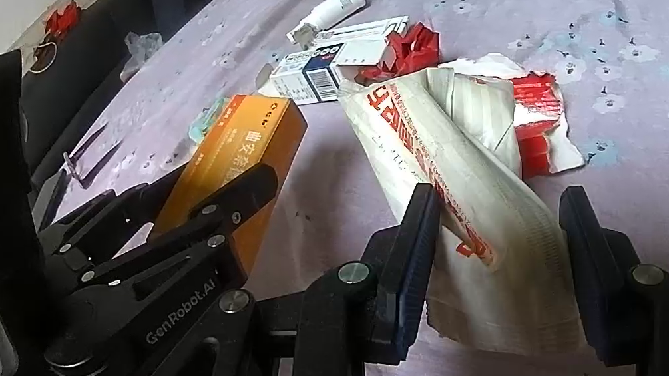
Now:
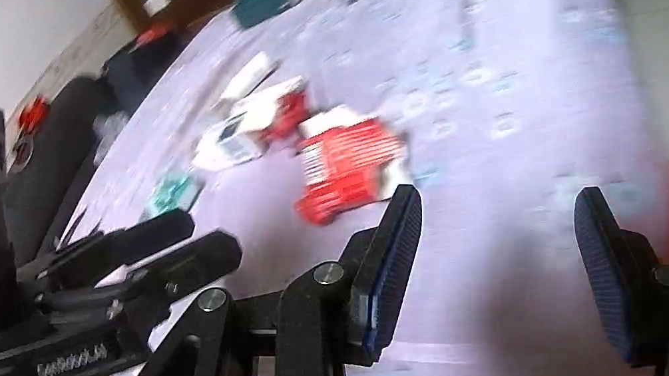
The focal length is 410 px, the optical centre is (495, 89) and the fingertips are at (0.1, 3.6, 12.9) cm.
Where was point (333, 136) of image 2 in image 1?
[498, 86]
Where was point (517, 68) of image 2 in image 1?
out of view
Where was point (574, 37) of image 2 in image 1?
out of view
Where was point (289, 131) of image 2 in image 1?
[409, 73]
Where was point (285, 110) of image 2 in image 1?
[406, 48]
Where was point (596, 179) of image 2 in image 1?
out of view
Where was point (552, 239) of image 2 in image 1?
out of view
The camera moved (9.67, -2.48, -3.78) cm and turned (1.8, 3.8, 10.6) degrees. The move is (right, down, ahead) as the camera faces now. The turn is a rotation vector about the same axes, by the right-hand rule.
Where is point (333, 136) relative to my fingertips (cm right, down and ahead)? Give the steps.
Match in image 1: (498, 86)
Lens distortion: too large to triangulate
Depth ≈ 29.0 cm
Right of the camera ≈ -12.2 cm
Down from the camera ≈ 3.5 cm
Offset = (right, down, depth) − fingertips = (-12.2, 3.5, 29.0) − (0.1, 3.6, 12.9) = (-12.3, -0.1, 16.1) cm
Between the fingers? no
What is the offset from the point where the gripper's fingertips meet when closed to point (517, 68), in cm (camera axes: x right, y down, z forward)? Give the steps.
Match in image 1: out of view, so can't triangulate
Depth ≈ 32.5 cm
Right of the camera = (x − centre x) × depth / focal length = (517 − 495) × 32.5 / 410 = 1.7 cm
Down from the camera = (y − centre y) × depth / focal length = (68 − 89) × 32.5 / 410 = -1.7 cm
Offset = (right, down, depth) − fingertips = (1.7, -1.7, 32.5) − (0.1, 3.6, 12.9) = (1.6, -5.3, 19.6) cm
Between the fingers? no
